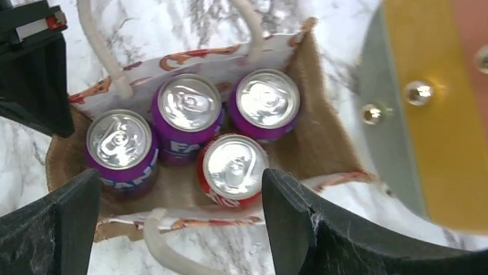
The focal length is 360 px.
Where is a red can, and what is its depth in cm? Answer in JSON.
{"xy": [233, 161], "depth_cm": 30.2}
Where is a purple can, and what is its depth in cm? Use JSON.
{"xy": [187, 103], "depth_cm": 31.2}
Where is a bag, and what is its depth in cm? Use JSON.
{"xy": [316, 152], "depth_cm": 33.0}
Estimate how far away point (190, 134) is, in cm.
30.7
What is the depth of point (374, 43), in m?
0.371
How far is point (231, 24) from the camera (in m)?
0.452
